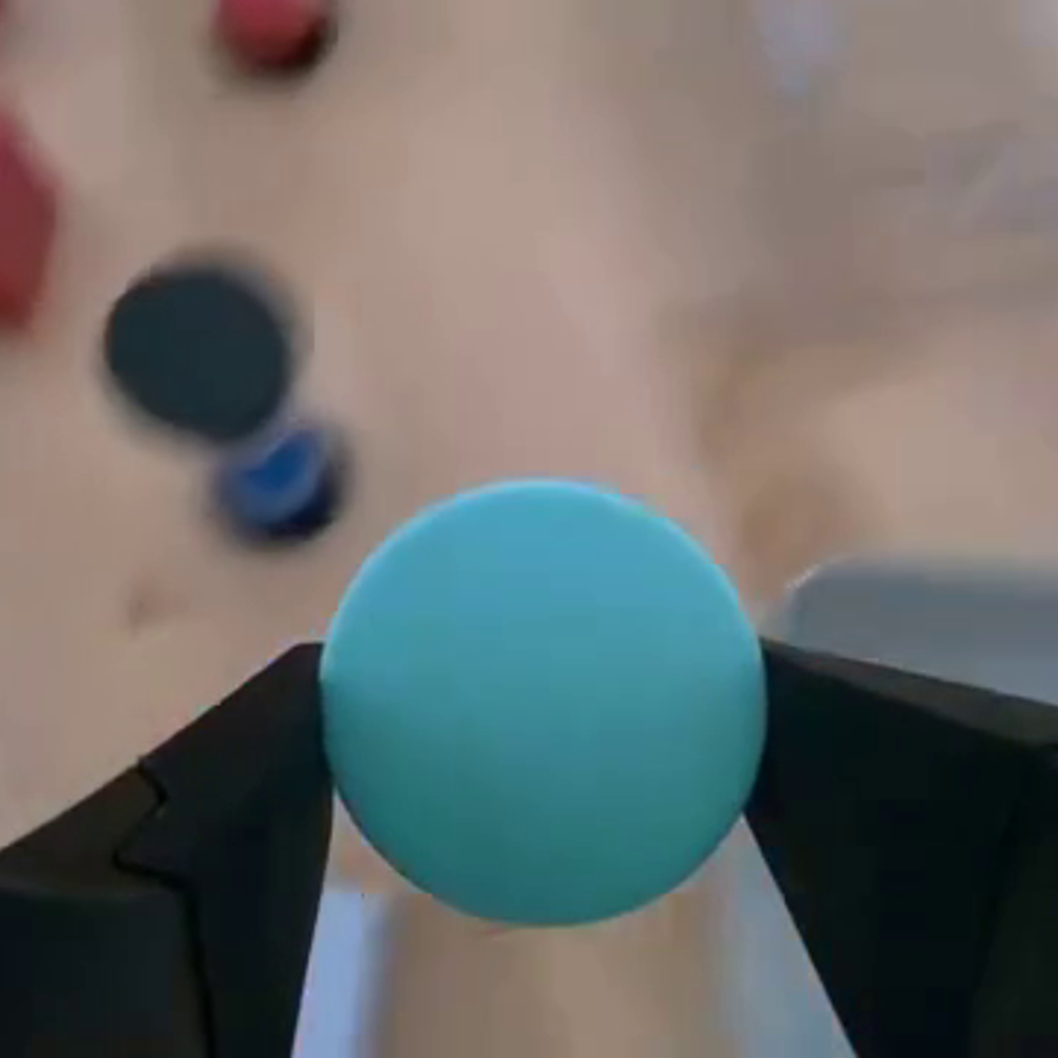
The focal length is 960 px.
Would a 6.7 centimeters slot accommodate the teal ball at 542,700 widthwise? yep
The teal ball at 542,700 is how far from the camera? 8.8 centimeters
